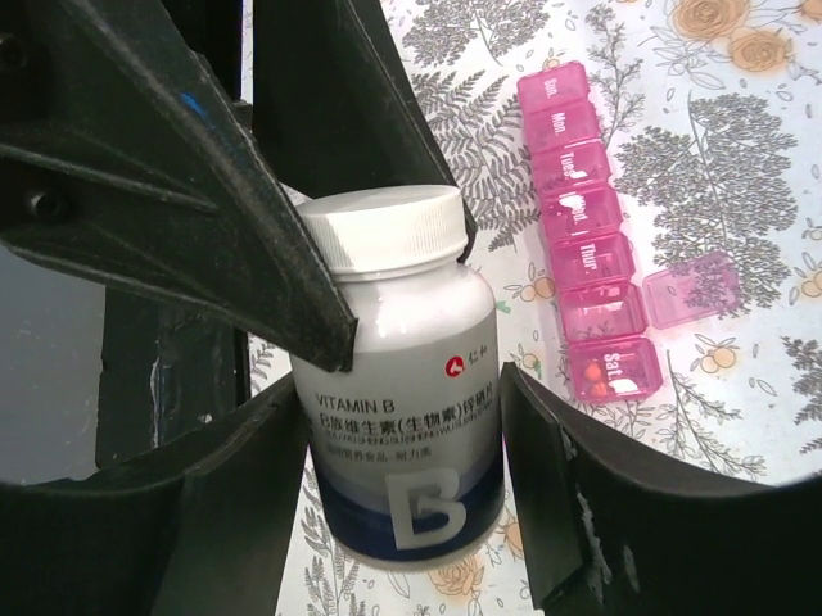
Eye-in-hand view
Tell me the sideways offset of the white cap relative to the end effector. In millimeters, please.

4 millimeters to the left

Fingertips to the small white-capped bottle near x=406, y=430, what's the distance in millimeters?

about 45 millimeters

